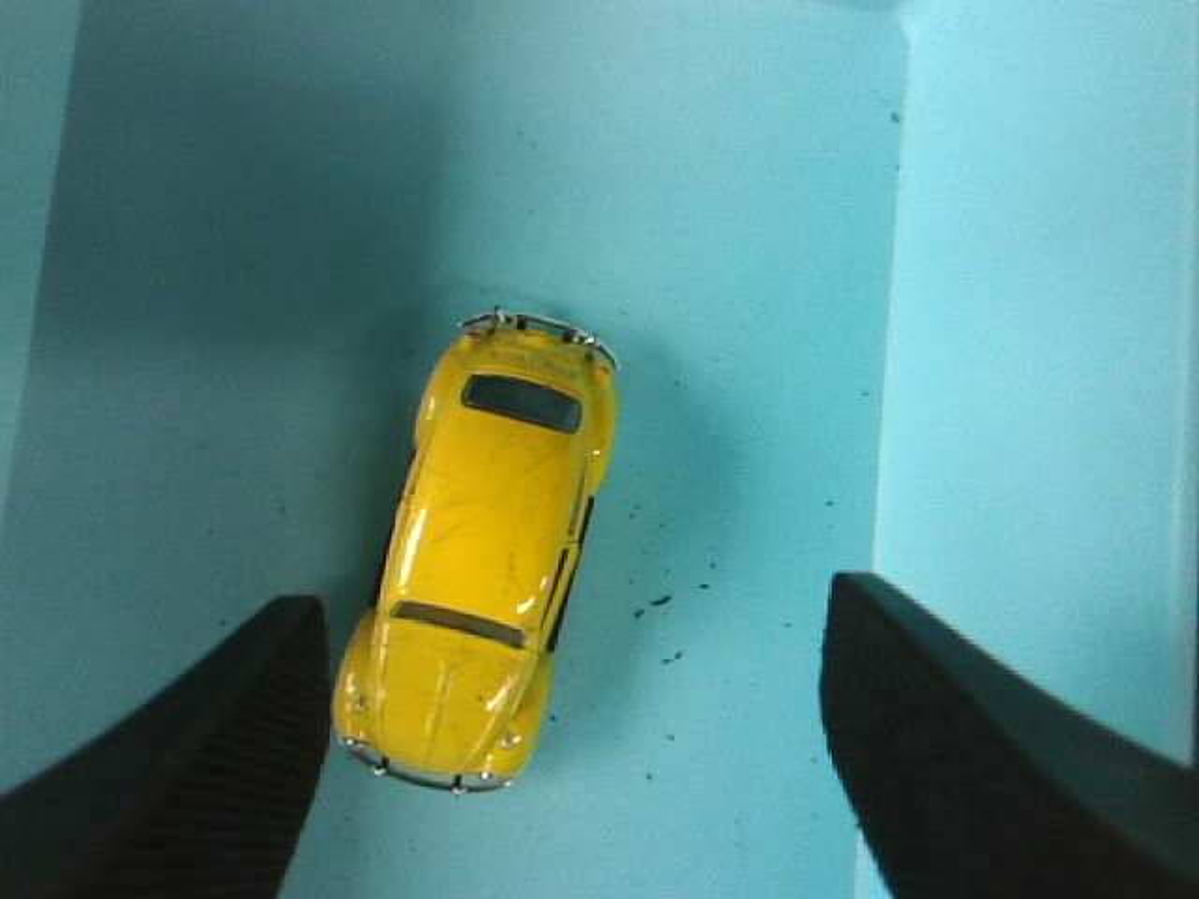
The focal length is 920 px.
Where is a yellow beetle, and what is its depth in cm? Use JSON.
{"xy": [446, 665], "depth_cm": 19.1}
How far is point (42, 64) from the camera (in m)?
0.226
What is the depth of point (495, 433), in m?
0.195
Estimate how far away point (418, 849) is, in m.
0.229
